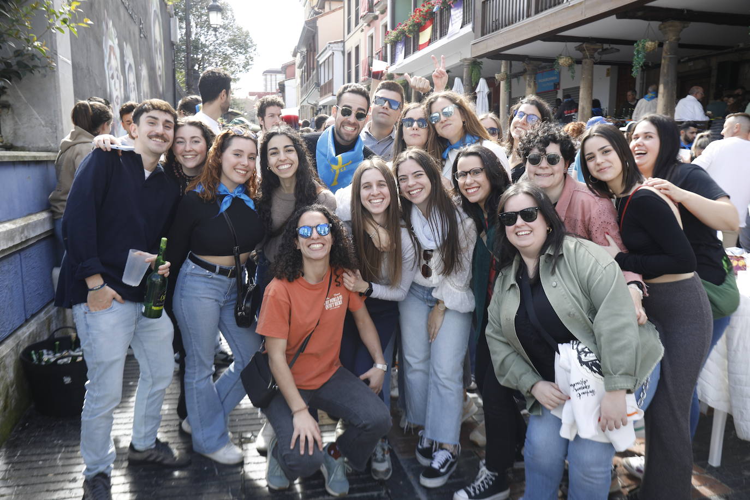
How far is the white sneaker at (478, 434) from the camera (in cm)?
342.6
